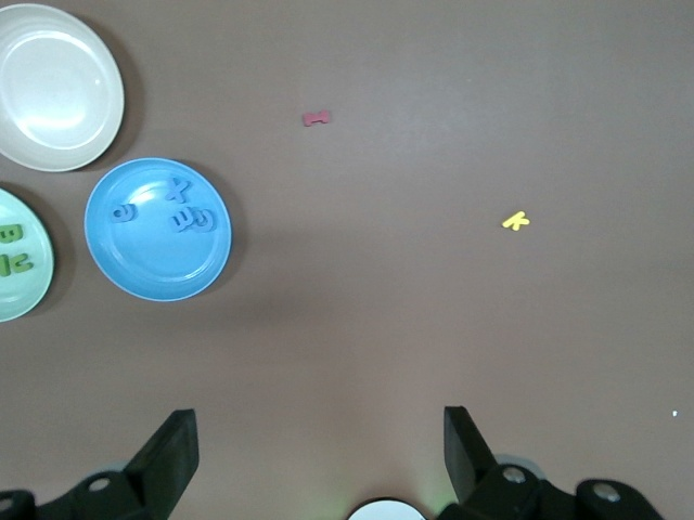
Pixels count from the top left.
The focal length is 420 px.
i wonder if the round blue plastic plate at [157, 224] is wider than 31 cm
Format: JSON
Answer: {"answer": false}
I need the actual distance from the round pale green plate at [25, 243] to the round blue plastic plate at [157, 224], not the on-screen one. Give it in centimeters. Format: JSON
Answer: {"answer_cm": 18.9}
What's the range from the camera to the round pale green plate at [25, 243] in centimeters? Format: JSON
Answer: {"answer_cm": 58.5}
